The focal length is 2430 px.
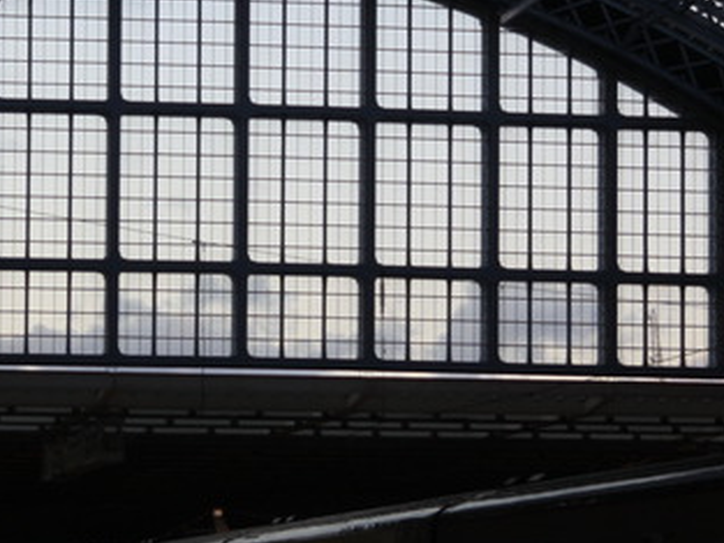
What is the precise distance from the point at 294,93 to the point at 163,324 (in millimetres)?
7550

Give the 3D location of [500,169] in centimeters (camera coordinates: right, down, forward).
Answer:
(393, -289, 6944)

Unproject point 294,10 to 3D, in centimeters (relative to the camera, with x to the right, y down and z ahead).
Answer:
(-192, -748, 6976)

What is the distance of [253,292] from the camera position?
68.3 metres

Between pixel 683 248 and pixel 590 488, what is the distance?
40825mm

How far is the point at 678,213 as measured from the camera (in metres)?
70.8

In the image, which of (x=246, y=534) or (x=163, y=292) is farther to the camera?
(x=163, y=292)

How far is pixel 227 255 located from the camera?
68231 mm

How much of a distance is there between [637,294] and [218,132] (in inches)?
509

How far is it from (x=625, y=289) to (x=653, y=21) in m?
7.89

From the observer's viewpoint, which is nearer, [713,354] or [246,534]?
[246,534]

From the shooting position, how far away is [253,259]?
68324 millimetres

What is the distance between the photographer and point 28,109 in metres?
67.6

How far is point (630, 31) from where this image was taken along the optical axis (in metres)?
70.8

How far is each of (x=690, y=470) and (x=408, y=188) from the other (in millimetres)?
41939

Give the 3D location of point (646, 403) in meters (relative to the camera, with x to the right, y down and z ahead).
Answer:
(7.68, 3.57, 66.11)

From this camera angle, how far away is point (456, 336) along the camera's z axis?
69.1m

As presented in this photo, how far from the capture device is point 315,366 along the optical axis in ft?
224

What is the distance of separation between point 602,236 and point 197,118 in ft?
39.7

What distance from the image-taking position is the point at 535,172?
69731mm
